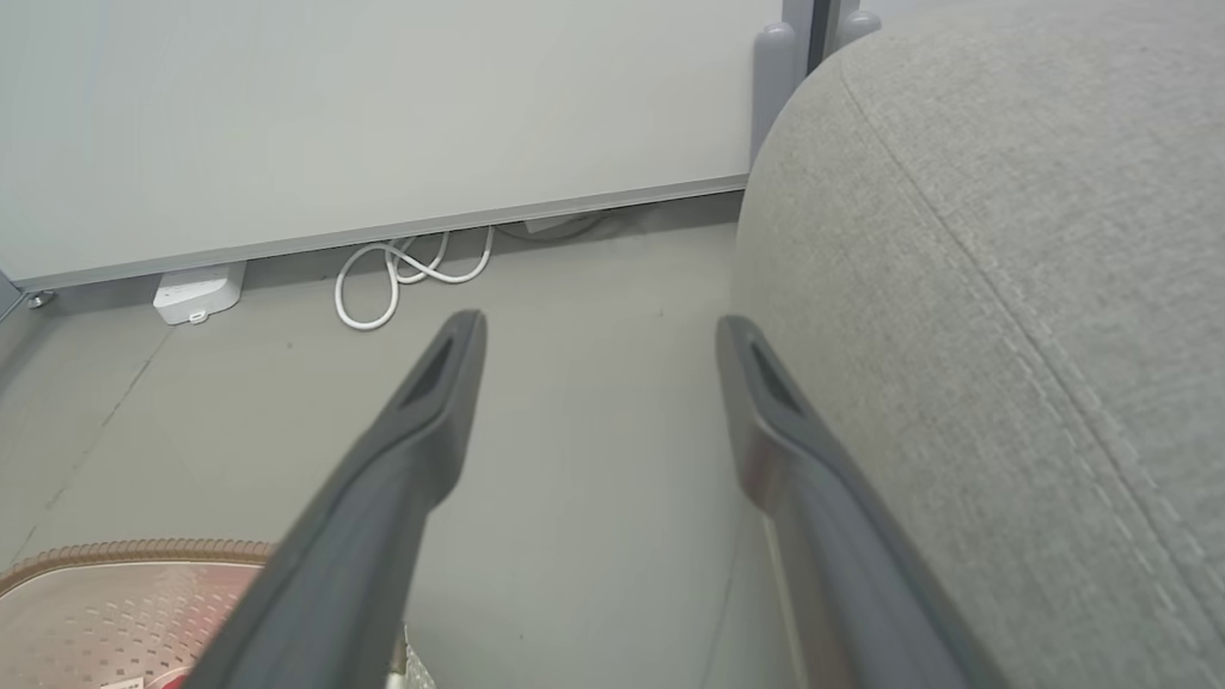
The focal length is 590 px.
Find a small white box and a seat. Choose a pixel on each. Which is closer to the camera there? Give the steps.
Small white box: at (197, 293), depth ≈ 71.5 cm
Seat: at (1101, 235), depth ≈ 14.4 cm
Depths: 14.4 < 71.5
Closer: seat
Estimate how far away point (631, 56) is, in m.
0.56
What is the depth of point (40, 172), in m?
0.60
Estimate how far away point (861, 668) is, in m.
0.05
